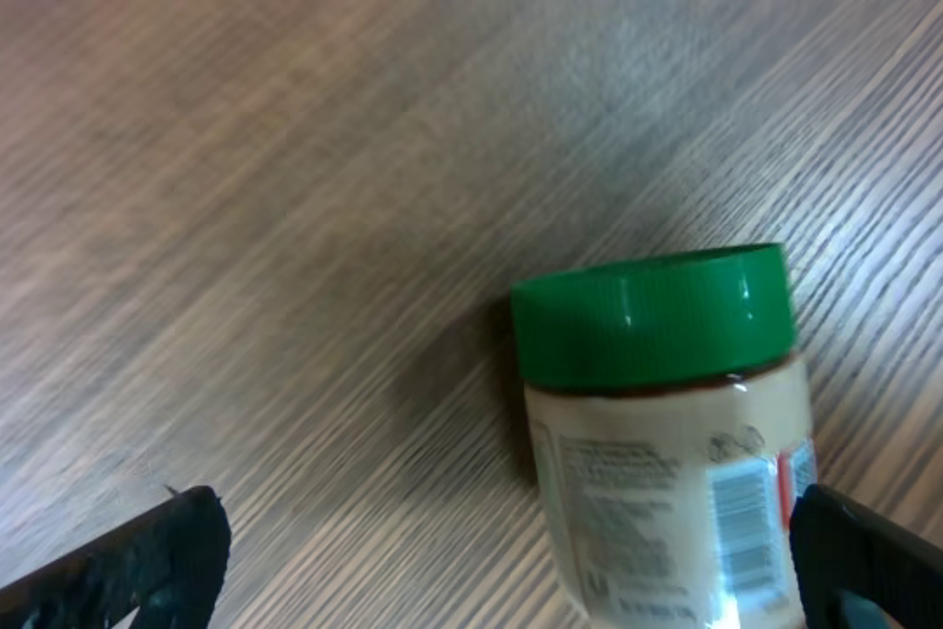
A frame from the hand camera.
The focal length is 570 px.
Work out how far the gripper fingertips are from the jar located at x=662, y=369. In m, please. Just the number.

0.046

